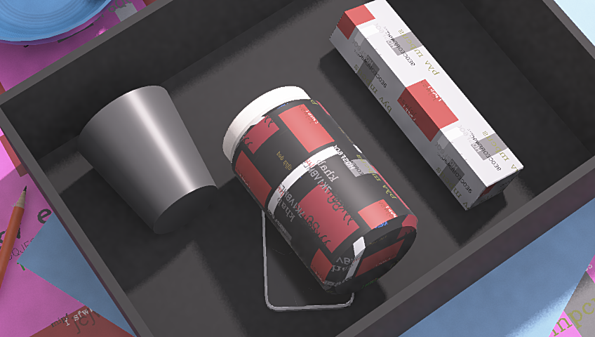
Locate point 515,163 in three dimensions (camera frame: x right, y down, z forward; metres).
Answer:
(0.174, -0.004, 0.959)

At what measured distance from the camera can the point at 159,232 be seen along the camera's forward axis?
943 millimetres

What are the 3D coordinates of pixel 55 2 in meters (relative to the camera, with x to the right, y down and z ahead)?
(-0.213, -0.146, 1.053)

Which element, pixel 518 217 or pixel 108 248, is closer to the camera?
pixel 518 217

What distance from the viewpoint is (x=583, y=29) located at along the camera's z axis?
3.428ft

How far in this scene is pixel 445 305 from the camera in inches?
37.63

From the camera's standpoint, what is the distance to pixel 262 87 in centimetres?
102.3

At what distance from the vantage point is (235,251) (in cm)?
97.0

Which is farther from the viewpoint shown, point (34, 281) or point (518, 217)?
point (34, 281)

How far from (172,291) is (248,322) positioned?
6.6 cm

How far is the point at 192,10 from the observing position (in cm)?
95.3

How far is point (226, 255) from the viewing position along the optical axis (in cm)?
96.9

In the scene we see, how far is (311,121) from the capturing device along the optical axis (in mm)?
910

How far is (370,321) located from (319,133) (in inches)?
6.13

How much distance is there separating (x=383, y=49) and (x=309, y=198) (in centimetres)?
16.9

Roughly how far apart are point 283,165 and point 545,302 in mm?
244

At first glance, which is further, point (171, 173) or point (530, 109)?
point (530, 109)
